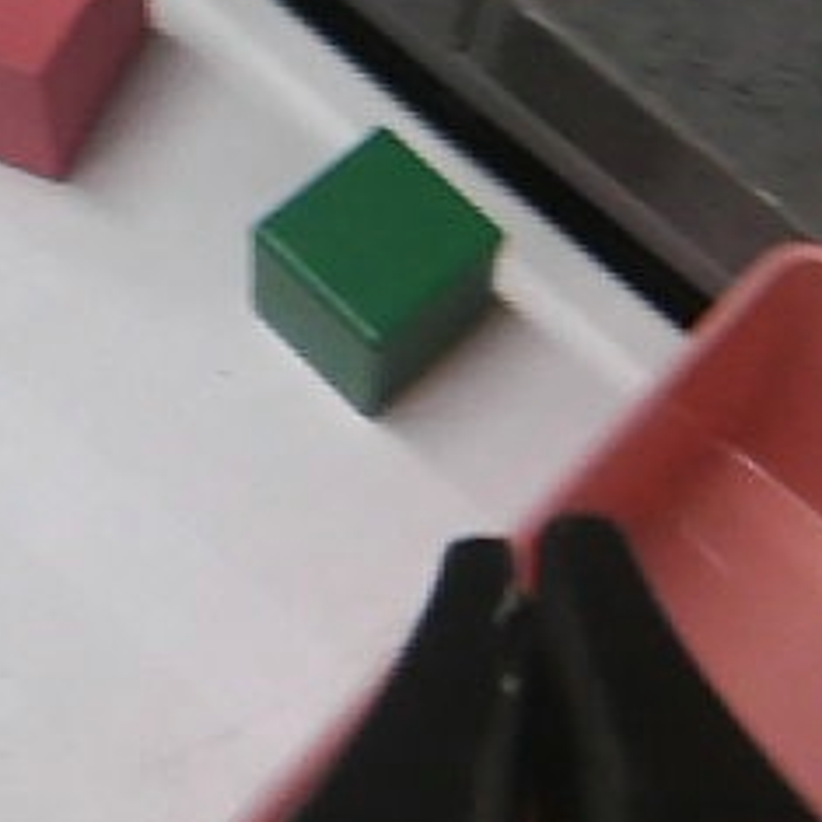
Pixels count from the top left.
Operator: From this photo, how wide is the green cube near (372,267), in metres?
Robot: 0.060 metres
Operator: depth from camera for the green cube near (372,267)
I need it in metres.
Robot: 0.445 metres
